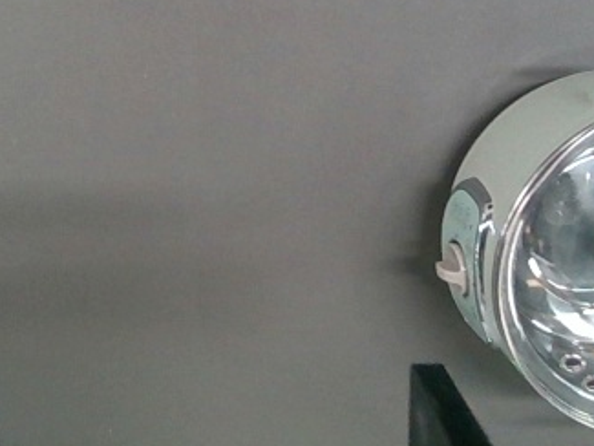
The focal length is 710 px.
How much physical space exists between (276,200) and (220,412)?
0.674ft

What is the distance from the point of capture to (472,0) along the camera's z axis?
55.0 centimetres

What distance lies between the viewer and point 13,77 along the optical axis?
547 millimetres

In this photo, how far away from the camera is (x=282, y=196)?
1.947ft

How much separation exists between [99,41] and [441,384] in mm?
471

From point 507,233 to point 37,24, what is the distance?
1.256ft

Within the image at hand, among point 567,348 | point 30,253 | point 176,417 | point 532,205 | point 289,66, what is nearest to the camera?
point 532,205

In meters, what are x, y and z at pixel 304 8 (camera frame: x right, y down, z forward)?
(0.006, -0.169, 0.544)

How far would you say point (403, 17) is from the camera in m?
0.55

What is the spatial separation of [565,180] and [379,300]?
18.3 centimetres

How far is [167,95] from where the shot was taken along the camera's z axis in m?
0.56

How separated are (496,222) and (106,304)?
33.3 cm

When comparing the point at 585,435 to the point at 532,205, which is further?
the point at 585,435

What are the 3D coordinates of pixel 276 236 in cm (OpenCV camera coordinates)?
(-1.8, 1.0, 60.5)

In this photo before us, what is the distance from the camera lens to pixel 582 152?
467 millimetres

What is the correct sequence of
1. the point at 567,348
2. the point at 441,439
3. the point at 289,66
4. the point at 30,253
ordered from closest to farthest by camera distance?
the point at 441,439, the point at 567,348, the point at 289,66, the point at 30,253

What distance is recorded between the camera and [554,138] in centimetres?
47.1

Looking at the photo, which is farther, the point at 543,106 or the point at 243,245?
the point at 243,245

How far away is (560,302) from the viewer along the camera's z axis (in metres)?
0.58

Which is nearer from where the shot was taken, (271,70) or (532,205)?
(532,205)

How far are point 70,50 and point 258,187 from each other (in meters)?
0.19

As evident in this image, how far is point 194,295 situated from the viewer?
618 millimetres

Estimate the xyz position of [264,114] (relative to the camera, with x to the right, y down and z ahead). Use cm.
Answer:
(-2.7, -8.9, 56.9)
